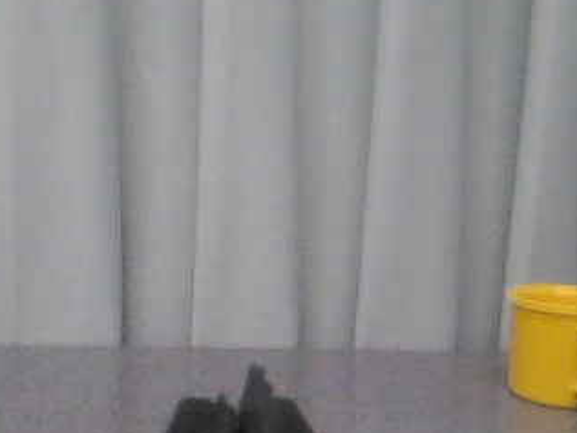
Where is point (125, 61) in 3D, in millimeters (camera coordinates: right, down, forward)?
(-130, -123, 711)

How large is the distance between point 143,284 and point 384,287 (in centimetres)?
19.9

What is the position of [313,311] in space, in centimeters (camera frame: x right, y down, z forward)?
(2.1, 8.0, 75.0)

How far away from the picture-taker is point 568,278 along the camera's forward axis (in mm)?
742

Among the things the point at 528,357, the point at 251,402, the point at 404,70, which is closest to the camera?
the point at 251,402

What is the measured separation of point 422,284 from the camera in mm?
739

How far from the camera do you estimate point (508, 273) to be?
0.747 meters

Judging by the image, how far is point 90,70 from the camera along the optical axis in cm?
69.1

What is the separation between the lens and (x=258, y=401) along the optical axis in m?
0.118

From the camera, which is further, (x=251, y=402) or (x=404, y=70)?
(x=404, y=70)

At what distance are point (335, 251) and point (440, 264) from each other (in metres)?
0.087

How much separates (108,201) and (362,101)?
0.716ft

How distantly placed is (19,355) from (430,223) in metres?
0.346

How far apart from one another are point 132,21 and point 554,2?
325 mm

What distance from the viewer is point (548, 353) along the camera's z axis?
0.603 meters

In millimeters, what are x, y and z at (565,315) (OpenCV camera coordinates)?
(179, 65, 593)

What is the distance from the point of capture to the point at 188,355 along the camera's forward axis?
0.710m

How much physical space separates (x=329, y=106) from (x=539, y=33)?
17.0 centimetres

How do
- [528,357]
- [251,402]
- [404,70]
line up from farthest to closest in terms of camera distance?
[404,70], [528,357], [251,402]

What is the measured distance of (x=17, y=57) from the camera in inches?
27.00

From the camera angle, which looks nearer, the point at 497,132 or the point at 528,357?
the point at 528,357

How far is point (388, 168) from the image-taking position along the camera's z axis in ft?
2.358

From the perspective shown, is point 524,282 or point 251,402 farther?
point 524,282
